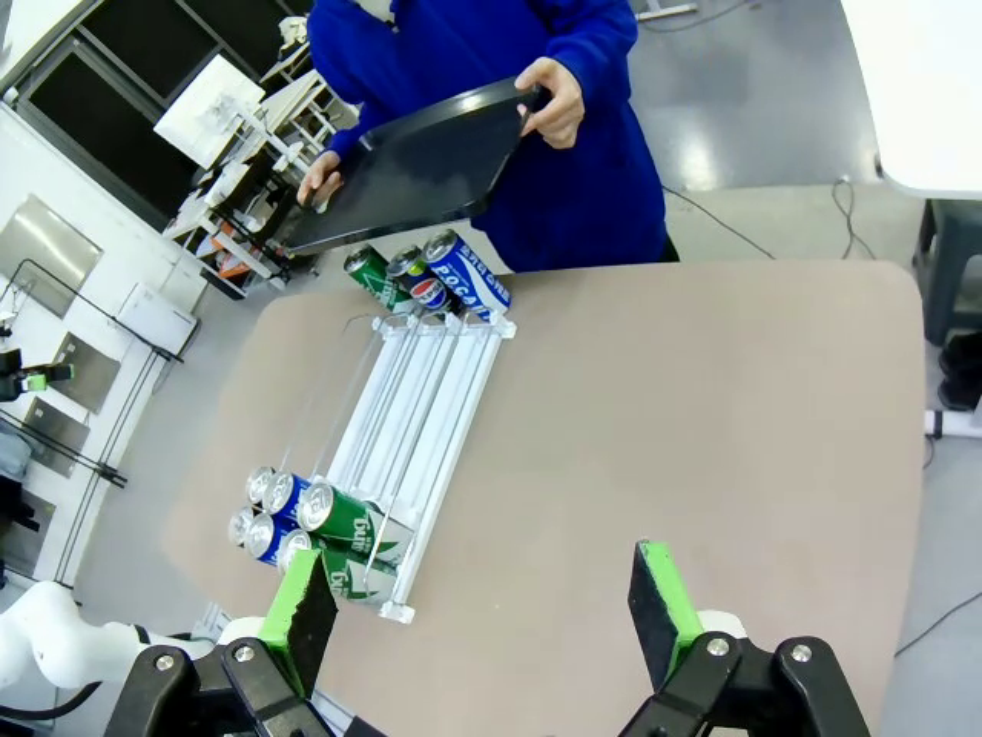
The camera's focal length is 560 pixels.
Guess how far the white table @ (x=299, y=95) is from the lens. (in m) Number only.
2.634
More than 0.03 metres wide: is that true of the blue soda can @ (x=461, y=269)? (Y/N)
Y
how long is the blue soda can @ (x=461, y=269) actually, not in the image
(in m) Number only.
0.129
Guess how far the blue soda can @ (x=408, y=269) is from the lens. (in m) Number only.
0.700
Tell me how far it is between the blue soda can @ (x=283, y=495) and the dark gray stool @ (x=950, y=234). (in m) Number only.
1.319
